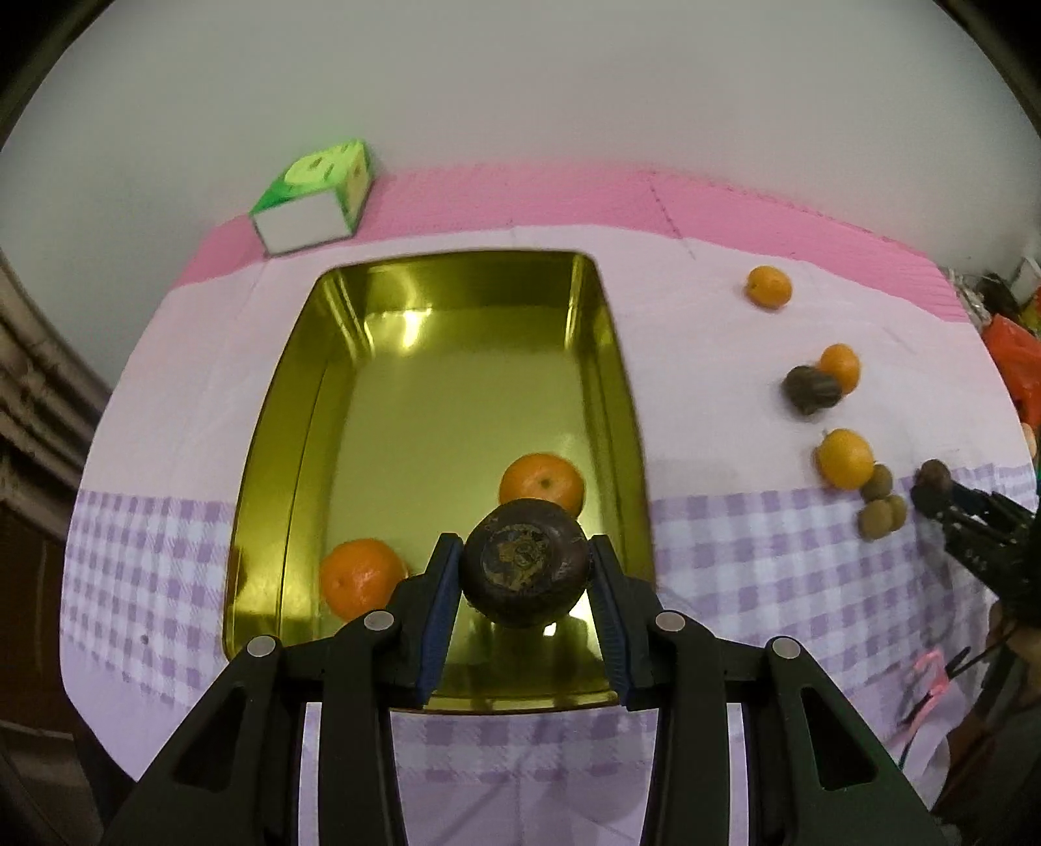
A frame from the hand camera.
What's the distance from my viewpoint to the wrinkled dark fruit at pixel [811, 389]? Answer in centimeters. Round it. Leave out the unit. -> 21
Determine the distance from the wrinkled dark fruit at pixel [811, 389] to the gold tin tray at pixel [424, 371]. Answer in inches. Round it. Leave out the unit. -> 10
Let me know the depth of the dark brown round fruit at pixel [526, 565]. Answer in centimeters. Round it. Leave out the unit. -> 10
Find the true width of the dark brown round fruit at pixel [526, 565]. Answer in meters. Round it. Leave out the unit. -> 0.04
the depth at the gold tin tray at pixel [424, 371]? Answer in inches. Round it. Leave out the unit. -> 9
